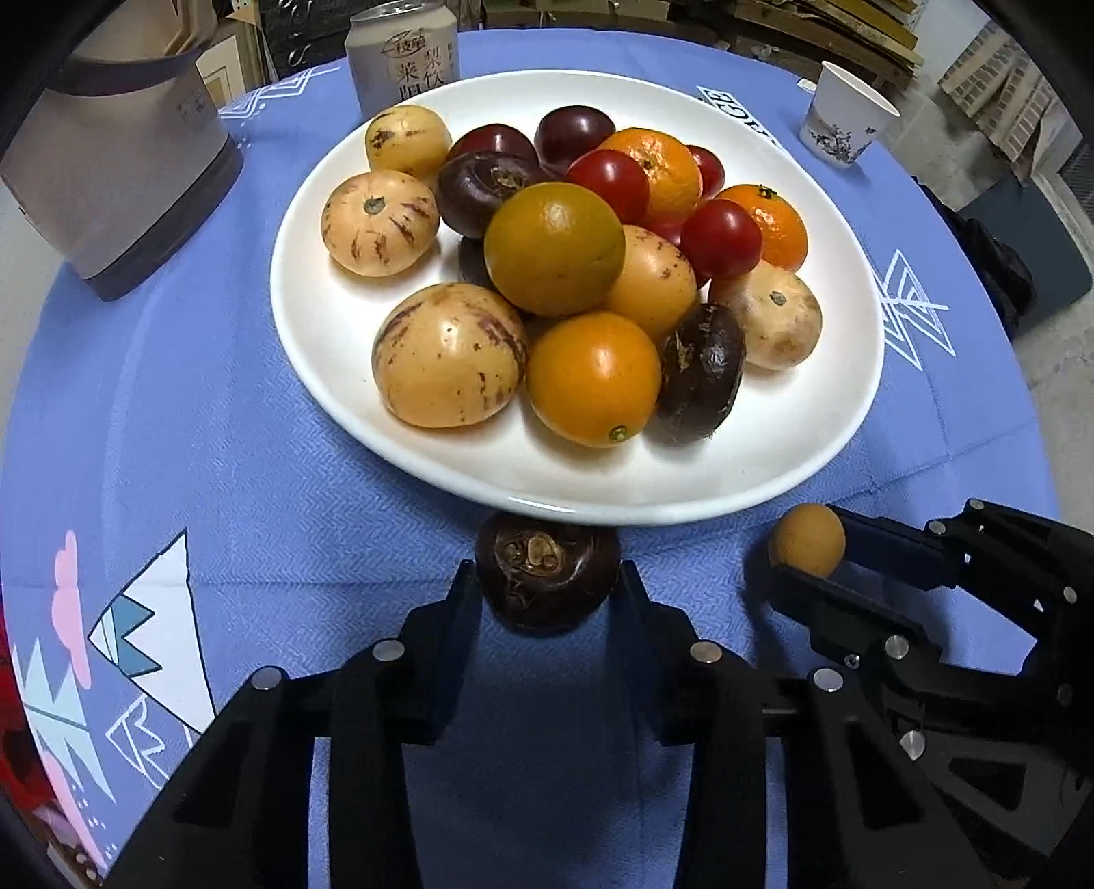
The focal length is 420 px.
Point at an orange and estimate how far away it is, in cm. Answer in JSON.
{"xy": [593, 380], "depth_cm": 10.2}
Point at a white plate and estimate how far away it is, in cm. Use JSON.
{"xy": [807, 438], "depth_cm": 11.8}
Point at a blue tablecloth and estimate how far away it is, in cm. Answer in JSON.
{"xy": [204, 425], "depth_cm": 13.3}
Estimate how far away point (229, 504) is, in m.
0.13
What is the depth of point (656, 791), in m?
0.11
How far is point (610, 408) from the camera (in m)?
0.10
